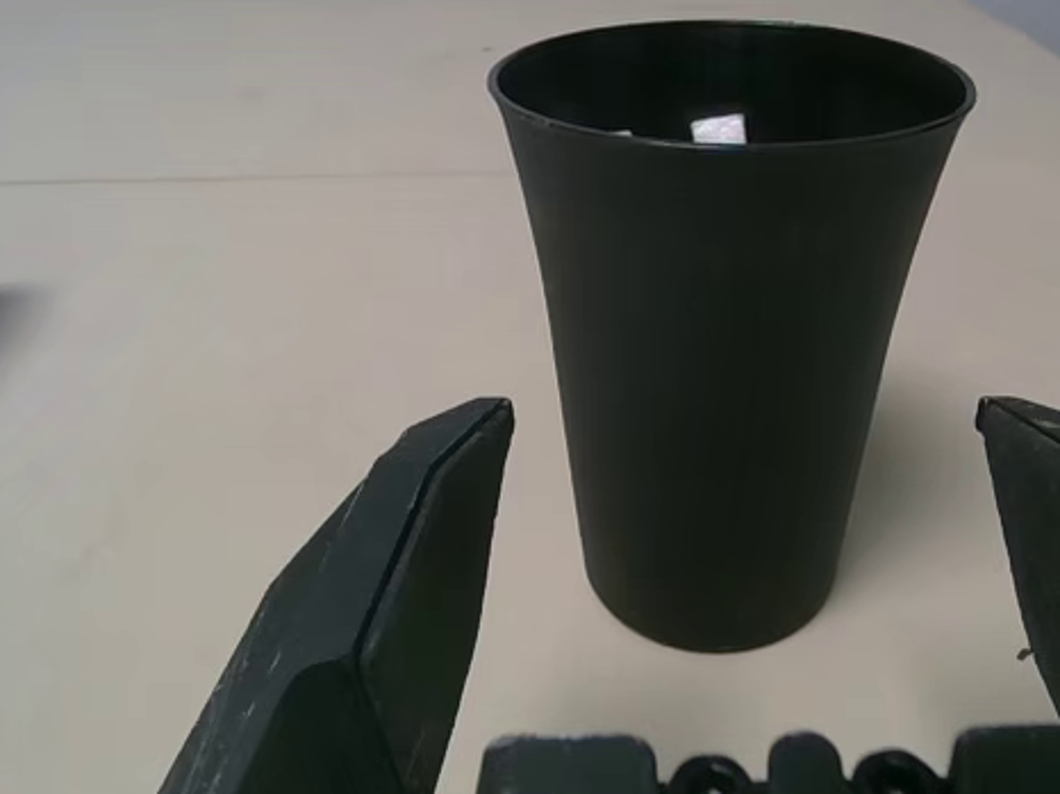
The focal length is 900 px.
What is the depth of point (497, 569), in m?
0.22
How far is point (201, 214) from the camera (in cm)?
40.6
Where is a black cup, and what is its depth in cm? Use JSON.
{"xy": [722, 276], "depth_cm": 14.2}
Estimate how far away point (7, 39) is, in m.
0.71
